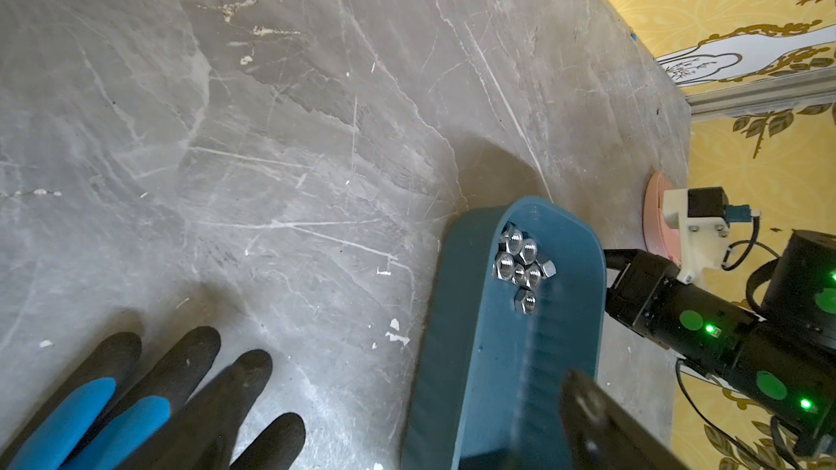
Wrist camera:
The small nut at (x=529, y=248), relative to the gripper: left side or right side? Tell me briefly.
Right, judging by the image.
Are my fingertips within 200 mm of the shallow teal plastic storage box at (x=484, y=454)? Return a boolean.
False
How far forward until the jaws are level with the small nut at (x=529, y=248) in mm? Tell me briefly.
Looks like 216 mm.
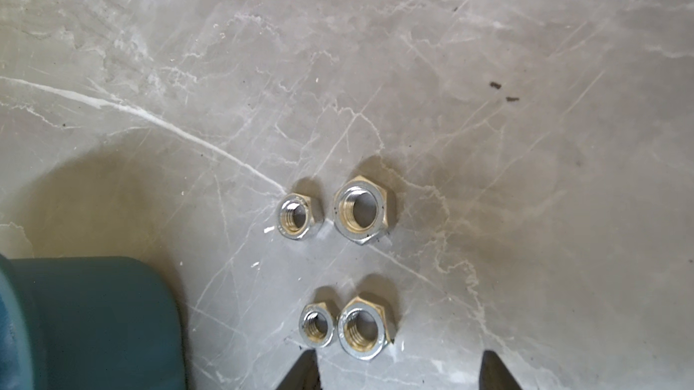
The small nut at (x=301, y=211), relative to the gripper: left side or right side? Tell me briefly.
Left, judging by the image.
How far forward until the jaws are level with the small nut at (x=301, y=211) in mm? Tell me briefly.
Looks like 73 mm.
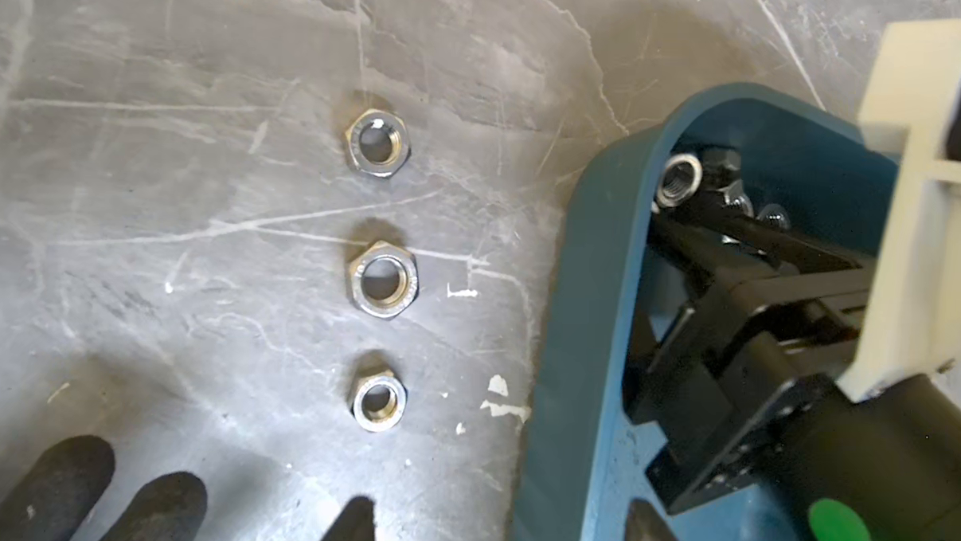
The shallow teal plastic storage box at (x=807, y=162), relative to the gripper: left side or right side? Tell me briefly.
Right, judging by the image.
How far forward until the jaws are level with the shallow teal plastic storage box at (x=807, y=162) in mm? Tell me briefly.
Looks like 154 mm.
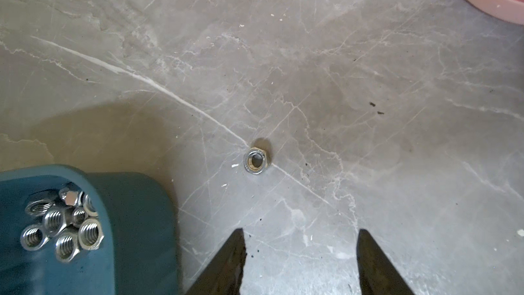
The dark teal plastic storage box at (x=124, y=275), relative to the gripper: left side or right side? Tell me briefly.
Left, judging by the image.
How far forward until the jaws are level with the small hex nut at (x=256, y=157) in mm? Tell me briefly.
Looks like 84 mm.
